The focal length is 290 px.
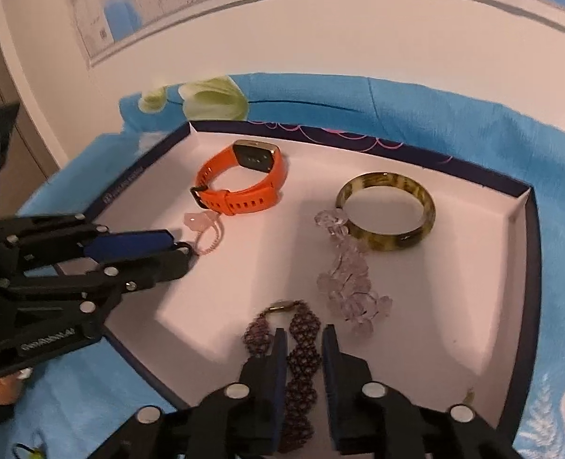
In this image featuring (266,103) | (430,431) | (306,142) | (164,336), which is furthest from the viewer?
(266,103)

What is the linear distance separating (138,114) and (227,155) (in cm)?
32.8

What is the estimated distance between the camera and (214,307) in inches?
5.85

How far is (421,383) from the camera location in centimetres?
10.0

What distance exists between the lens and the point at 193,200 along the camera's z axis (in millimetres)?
218

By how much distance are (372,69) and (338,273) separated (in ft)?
0.654

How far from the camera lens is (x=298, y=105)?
0.271 m

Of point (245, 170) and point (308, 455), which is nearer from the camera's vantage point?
point (308, 455)

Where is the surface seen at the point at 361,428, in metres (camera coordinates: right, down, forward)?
(0.020, 0.051, 0.060)

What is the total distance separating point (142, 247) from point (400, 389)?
0.536 feet

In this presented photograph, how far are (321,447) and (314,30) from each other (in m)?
0.312

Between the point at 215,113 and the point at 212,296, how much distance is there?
268mm

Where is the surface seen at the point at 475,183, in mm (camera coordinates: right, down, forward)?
(120, -33, 150)

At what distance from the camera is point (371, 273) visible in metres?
0.141

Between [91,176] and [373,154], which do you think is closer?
[373,154]

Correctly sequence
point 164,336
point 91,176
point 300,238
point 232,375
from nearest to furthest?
1. point 232,375
2. point 164,336
3. point 300,238
4. point 91,176

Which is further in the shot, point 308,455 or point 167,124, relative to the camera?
point 167,124

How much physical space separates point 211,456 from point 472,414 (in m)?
0.067

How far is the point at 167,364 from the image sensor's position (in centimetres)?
13.1

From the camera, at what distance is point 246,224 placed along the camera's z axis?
0.611 feet

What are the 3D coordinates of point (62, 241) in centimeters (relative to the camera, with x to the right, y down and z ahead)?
(-13.5, 0.2, 13.9)

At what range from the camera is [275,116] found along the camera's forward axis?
294mm

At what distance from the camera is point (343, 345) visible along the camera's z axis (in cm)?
12.1
